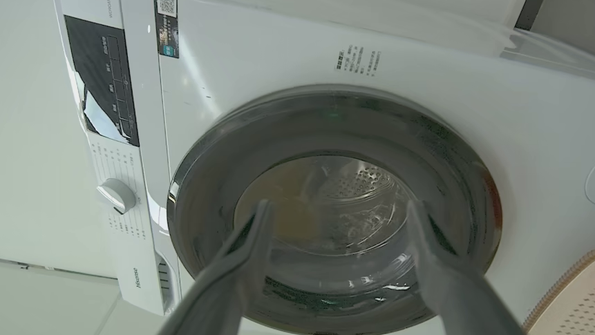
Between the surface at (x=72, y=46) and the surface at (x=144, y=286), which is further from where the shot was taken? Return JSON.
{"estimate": "surface at (x=144, y=286)"}

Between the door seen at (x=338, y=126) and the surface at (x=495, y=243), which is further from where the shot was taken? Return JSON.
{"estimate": "surface at (x=495, y=243)"}

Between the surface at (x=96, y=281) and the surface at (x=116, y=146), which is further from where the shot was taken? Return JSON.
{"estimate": "surface at (x=96, y=281)"}

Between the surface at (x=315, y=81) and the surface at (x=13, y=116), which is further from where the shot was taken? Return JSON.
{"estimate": "surface at (x=13, y=116)"}

